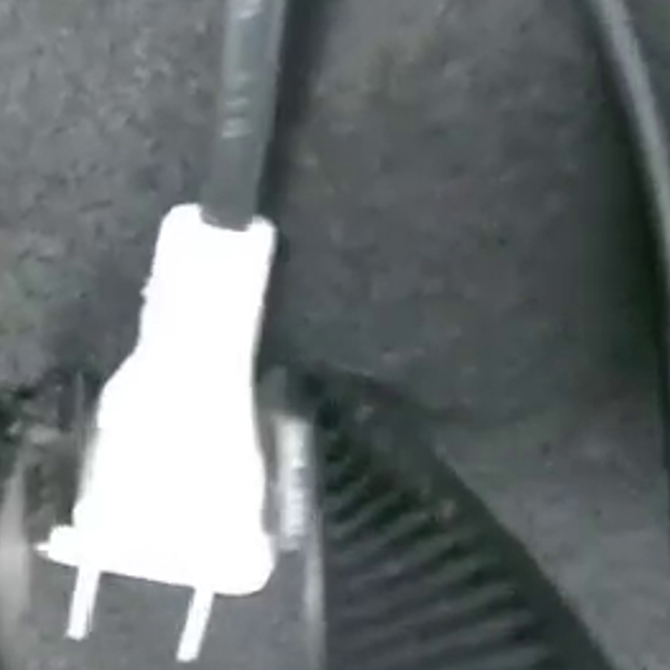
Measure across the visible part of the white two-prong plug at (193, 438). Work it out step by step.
True size ≈ 1.8 cm
Edge pixels: (96, 403), (264, 464)
Size in pixels = √((264 − 96)² + (464 − 403)²) = 179 px
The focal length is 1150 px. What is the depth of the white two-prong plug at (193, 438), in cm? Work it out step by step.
Depth = focal length × true size / size in pixels = 1150 × 1.8 / 179 = 11.6 cm
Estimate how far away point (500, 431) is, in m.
0.120
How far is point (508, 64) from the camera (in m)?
0.100
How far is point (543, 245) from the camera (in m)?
0.109
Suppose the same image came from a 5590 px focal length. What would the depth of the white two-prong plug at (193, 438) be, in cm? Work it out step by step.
Depth = focal length × true size / size in pixels = 5590 × 1.8 / 179 = 56.2 cm
